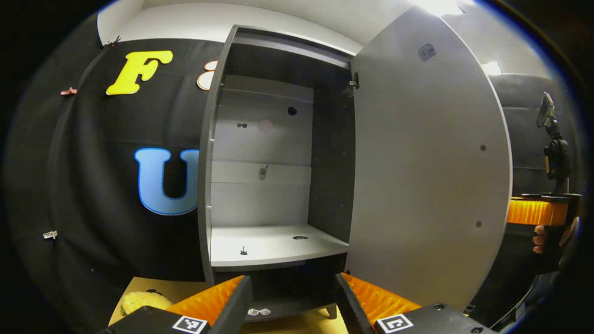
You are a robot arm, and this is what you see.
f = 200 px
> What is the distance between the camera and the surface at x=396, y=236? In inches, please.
12.8in.
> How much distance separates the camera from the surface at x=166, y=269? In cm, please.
60.6cm.
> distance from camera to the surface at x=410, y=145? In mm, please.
321mm.
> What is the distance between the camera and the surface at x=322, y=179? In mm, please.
642mm.
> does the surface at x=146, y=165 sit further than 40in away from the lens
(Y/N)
N.
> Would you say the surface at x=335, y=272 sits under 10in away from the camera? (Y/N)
N.
